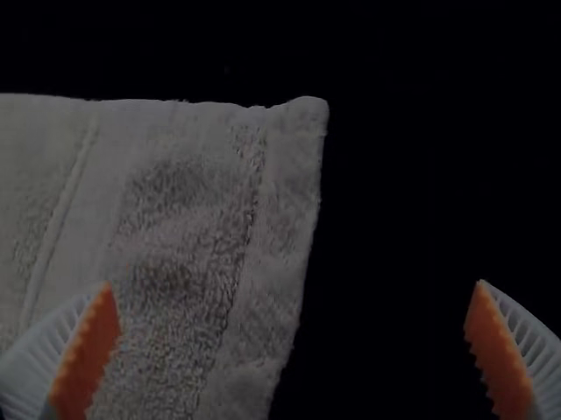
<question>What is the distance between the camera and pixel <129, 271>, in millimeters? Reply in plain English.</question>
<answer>Measured from the camera, pixel <129, 271> is 130 millimeters away.</answer>
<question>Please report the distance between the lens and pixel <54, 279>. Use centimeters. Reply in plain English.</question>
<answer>Relative to the camera, pixel <54, 279> sits at a depth of 13.9 centimeters.</answer>
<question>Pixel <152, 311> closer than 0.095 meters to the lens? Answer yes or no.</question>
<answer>no</answer>
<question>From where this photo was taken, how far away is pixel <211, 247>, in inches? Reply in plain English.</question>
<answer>Pixel <211, 247> lies at roughly 5.1 inches from the camera.</answer>
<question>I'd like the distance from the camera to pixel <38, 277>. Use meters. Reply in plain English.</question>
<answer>From the lens, pixel <38, 277> is about 0.141 meters away.</answer>
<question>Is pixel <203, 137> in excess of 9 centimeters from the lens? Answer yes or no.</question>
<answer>yes</answer>
